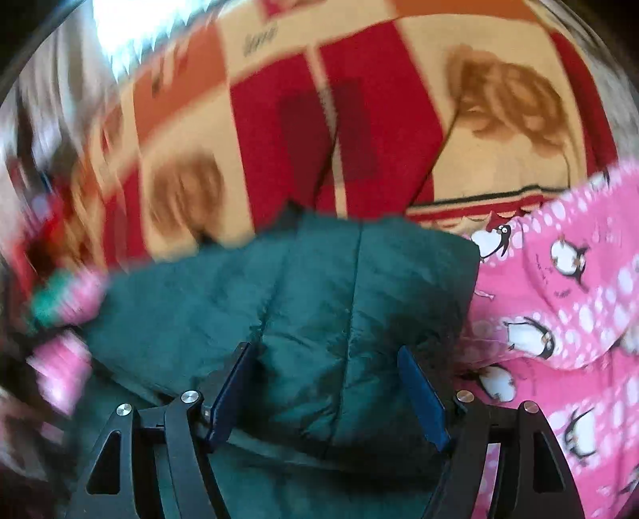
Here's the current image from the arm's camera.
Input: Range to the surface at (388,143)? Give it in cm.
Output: about 24.0 centimetres
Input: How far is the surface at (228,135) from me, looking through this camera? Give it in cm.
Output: about 28.5 centimetres
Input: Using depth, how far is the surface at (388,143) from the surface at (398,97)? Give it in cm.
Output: about 6.4 centimetres
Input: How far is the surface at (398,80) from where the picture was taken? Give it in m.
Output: about 0.209 metres
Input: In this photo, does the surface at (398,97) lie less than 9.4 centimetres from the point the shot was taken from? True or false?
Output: false
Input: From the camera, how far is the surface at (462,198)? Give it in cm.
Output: about 23.1 centimetres
